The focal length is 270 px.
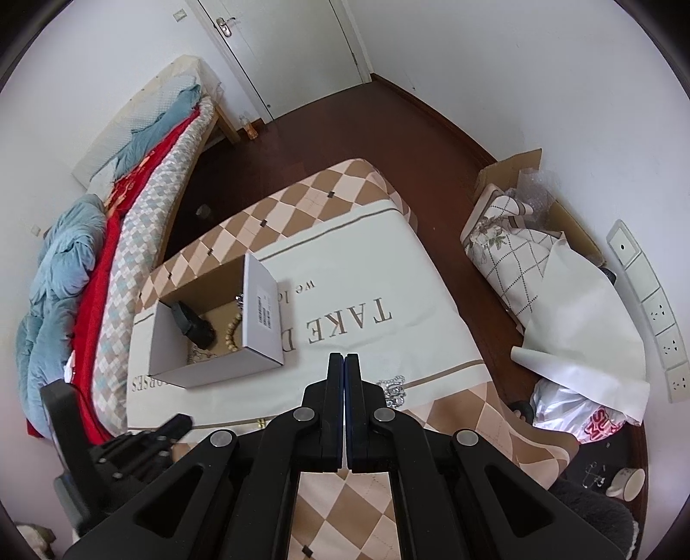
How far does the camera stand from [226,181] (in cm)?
150.9

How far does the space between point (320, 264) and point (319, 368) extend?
5.29 inches

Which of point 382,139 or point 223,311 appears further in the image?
point 382,139

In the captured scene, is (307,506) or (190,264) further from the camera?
(190,264)

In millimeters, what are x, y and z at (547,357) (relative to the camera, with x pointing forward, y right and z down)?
(414, 418, 133)

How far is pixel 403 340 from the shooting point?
0.869 feet

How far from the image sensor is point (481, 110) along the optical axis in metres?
0.70

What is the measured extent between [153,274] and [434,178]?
1.02 metres

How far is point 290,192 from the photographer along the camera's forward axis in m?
0.44

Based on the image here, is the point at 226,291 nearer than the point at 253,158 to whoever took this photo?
Yes

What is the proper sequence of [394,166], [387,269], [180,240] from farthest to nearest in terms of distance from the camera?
[180,240] > [394,166] > [387,269]

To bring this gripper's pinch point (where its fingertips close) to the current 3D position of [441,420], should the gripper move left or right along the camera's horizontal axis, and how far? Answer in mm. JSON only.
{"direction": "right", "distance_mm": 91}

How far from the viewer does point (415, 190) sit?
958 millimetres

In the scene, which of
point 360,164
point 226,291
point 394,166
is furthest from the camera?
point 394,166

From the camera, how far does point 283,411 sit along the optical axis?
0.27m

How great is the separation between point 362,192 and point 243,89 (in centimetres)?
194.1

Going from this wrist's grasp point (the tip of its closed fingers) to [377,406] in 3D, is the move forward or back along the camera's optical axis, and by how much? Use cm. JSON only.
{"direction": "back", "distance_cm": 4.2}

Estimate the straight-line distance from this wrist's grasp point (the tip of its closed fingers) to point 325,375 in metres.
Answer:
0.15

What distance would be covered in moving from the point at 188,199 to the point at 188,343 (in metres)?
1.71

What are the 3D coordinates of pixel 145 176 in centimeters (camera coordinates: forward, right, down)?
(83.4, -85.3, -50.5)

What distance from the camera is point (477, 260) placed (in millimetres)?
563

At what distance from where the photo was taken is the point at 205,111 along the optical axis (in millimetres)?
1207

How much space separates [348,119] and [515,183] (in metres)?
1.24

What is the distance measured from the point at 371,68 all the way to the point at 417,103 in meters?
0.81

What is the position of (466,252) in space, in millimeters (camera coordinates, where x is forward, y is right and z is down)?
(613, 311, -101)

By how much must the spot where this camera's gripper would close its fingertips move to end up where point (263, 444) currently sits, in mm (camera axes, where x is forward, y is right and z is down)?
(-66, -23, 6)

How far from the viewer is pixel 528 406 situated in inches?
19.24
